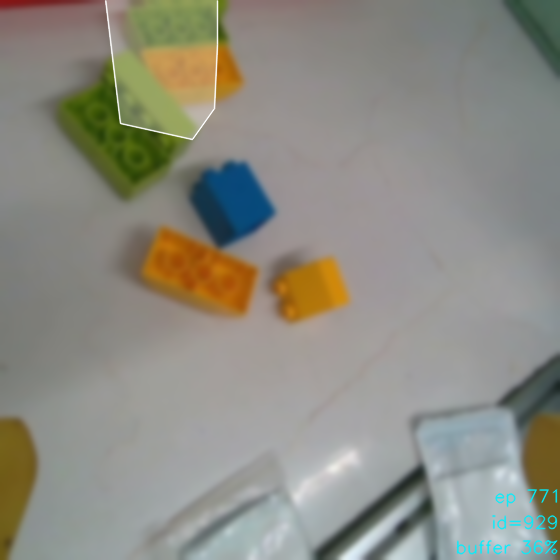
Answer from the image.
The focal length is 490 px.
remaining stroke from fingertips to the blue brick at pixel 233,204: 205 mm.
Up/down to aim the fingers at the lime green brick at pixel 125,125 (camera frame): Up.
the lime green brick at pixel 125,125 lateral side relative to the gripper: Left.
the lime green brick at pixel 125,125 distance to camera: 291 mm.
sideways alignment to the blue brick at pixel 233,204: Left by 24 mm.
